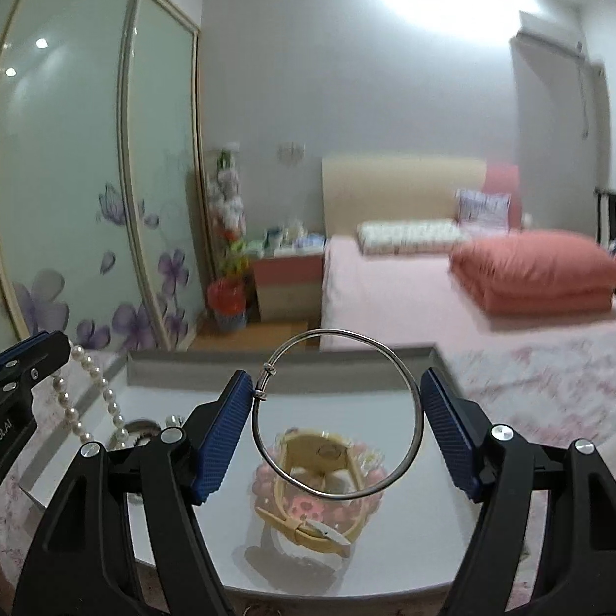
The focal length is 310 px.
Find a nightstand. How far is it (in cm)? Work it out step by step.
Position in the image: (287, 279)
Opposite edges: (287, 249), (290, 320)
Size in pixels = √((290 − 287)² + (320 − 249)²) = 71 px
Physical size ≈ 46.1 cm
Distance = focal length × physical size ÷ size in pixels = 310 × 46.1 ÷ 71 = 201.3 cm
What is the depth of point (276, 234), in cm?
199.9
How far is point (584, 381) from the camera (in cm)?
22.9
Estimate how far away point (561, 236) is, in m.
1.040
